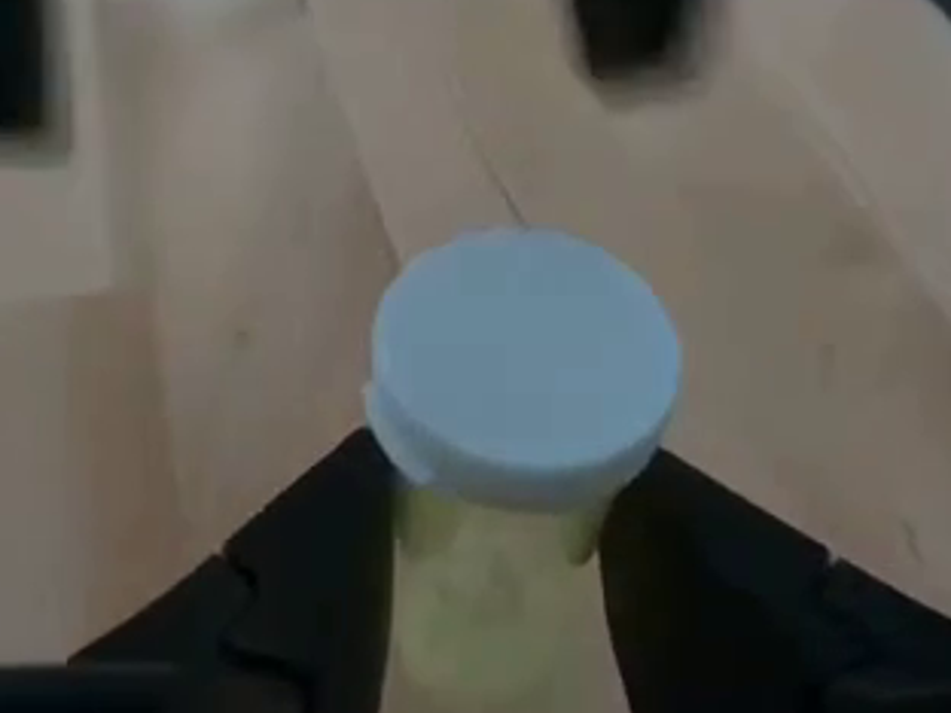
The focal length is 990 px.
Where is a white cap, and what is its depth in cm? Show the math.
Position in the image: (525, 342)
Opposite edges: (374, 352), (677, 386)
Size in pixels = sqrt((677 - 374)**2 + (386 - 352)**2) = 305 px
True size ~ 2.7 cm
Depth = focal length * true size / size in pixels = 990 * 2.7 / 305 = 8.8 cm
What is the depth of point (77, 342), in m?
0.178
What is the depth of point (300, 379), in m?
0.174
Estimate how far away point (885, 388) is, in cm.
17.4
